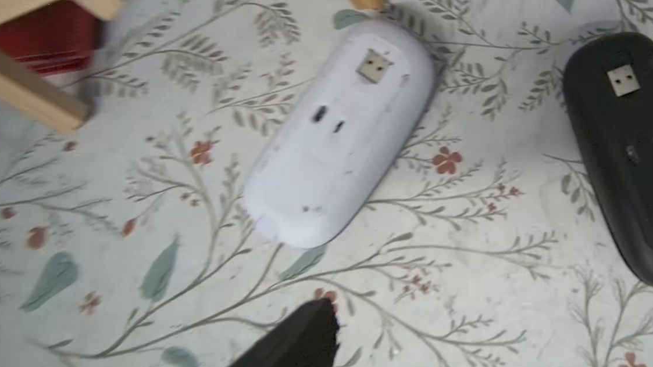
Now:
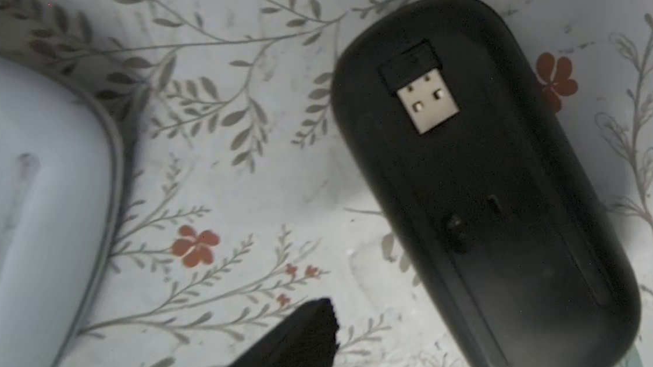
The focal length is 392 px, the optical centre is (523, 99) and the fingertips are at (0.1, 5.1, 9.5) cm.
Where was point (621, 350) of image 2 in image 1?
out of view
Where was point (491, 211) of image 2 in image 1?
out of view
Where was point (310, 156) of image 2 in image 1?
[528, 117]
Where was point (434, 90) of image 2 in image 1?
[628, 75]
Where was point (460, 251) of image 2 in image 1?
[634, 165]
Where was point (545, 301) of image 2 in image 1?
out of view
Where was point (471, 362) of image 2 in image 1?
[627, 253]
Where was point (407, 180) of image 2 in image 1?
[604, 120]
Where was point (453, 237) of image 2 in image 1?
[629, 158]
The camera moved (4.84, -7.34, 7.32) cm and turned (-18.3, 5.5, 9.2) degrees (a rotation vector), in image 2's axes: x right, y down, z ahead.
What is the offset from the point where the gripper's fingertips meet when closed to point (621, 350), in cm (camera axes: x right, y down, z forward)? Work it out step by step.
Same point in image 1: out of view, so can't triangulate
Depth by eye ≈ 10.7 cm
Right of the camera ≈ 2.7 cm
Down from the camera ≈ 6.4 cm
From the fingertips = (right, down, depth) − fingertips = (2.7, 6.4, 10.7) − (0.1, 5.1, 9.5) = (2.6, 1.3, 1.2) cm
Is that point where the fingertips would close? maybe
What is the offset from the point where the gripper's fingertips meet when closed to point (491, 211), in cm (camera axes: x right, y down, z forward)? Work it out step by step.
Same point in image 1: out of view, so can't triangulate
Depth by eye ≈ 10.6 cm
Right of the camera ≈ -0.9 cm
Down from the camera ≈ 2.8 cm
From the fingertips = (right, down, depth) − fingertips = (-0.9, 2.8, 10.6) − (0.1, 5.1, 9.5) = (-1.0, -2.3, 1.1) cm
Is that point where the fingertips would close? no
